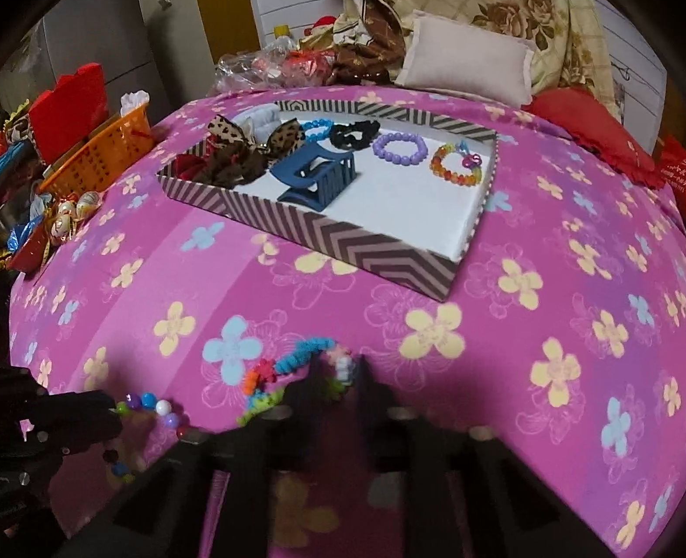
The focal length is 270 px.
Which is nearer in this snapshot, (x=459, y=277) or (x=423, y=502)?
(x=423, y=502)

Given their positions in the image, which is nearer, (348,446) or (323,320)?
(348,446)

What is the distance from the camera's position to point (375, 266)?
0.514ft

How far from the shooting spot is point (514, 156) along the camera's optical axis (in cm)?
26.8

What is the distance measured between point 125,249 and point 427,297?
0.995 ft

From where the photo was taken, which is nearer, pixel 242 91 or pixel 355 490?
pixel 355 490

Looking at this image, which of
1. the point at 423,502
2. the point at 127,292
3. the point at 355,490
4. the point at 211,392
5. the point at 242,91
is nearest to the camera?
the point at 423,502

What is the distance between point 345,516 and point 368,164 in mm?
277

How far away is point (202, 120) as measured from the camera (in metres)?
0.501

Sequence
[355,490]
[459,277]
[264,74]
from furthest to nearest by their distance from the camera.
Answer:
1. [264,74]
2. [459,277]
3. [355,490]

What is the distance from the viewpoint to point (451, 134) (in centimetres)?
26.3

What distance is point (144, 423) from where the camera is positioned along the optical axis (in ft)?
0.369

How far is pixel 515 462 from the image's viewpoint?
0.047m

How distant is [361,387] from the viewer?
3.67 inches

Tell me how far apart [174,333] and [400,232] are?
0.568ft

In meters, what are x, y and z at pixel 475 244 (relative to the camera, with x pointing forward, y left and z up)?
(0.176, -0.096, 0.026)

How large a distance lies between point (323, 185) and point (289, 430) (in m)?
0.174

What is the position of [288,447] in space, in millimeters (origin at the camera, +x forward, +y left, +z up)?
(63, 15, -47)

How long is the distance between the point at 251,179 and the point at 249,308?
160 mm

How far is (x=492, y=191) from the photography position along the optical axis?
21.6cm

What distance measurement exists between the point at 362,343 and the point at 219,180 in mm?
214

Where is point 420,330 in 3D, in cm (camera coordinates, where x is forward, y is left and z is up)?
(14.0, -4.2, -2.8)

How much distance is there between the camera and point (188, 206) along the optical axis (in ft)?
0.813
